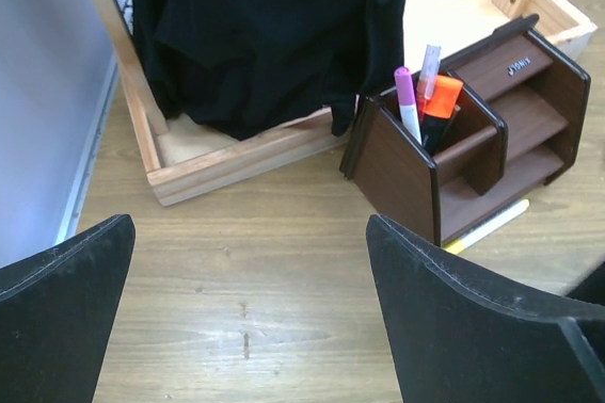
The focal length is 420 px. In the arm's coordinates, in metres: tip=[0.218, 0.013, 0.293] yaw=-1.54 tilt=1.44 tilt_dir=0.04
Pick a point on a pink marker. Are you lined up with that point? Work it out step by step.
Pink marker: pixel (402, 76)
Going straight down, the gripper lands at: (272, 356)
Offset right in the image ≈ 0.108 m
Offset up in the image ≈ 0.173 m
Image right, in the arm's axes = (cos(yaw), sin(yaw)) = (cos(-1.54), sin(-1.54)) = (0.031, -1.000)
Image up, in the arm's axes = (-sin(yaw), cos(yaw)) = (1.000, 0.031)
Move = offset right · image right + offset up · image up = 0.108 · (0.031, -1.000) + 0.173 · (1.000, 0.031) = (0.176, -0.103) m
Goal = tip + move = (0.218, 0.013) + (0.176, -0.103) = (0.394, -0.090) m
Length of the move = √(0.176² + (-0.103)²) = 0.204 m
Lined up (within 0.02 m)? 0.204 ≥ 0.02, so no
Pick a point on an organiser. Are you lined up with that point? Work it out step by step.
Organiser: pixel (496, 129)
Going straight down, the gripper lands at: (272, 356)
Offset right in the image ≈ 0.196 m
Offset up in the image ≈ 0.156 m
Image right, in the arm's axes = (cos(yaw), sin(yaw)) = (cos(-1.54), sin(-1.54)) = (0.031, -1.000)
Image up, in the arm's axes = (-sin(yaw), cos(yaw)) = (1.000, 0.031)
Move = offset right · image right + offset up · image up = 0.196 · (0.031, -1.000) + 0.156 · (1.000, 0.031) = (0.162, -0.191) m
Goal = tip + move = (0.218, 0.013) + (0.162, -0.191) = (0.380, -0.178) m
Length of the move = √(0.162² + (-0.191)²) = 0.250 m
Lined up (within 0.02 m)? 0.250 ≥ 0.02, so no
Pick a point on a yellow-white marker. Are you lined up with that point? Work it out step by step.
Yellow-white marker: pixel (511, 212)
Going straight down, the gripper lands at: (272, 356)
Offset right in the image ≈ 0.255 m
Offset up in the image ≈ 0.136 m
Image right, in the arm's axes = (cos(yaw), sin(yaw)) = (cos(-1.54), sin(-1.54)) = (0.031, -1.000)
Image up, in the arm's axes = (-sin(yaw), cos(yaw)) = (1.000, 0.031)
Move = offset right · image right + offset up · image up = 0.255 · (0.031, -1.000) + 0.136 · (1.000, 0.031) = (0.144, -0.251) m
Goal = tip + move = (0.218, 0.013) + (0.144, -0.251) = (0.362, -0.238) m
Length of the move = √(0.144² + (-0.251)²) = 0.289 m
Lined up (within 0.02 m)? 0.289 ≥ 0.02, so no
